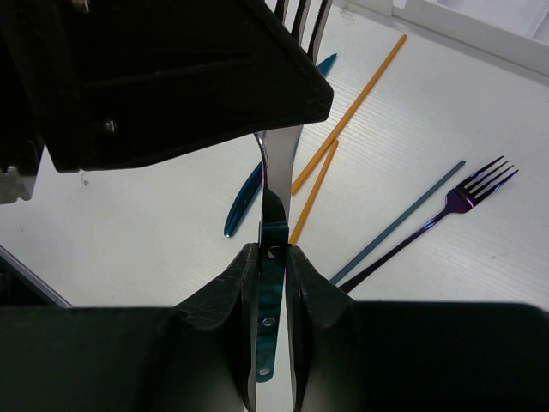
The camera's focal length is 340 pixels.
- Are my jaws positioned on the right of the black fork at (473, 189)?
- No.
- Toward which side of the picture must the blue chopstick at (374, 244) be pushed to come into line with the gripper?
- Left.
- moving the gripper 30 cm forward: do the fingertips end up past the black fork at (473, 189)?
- Yes.
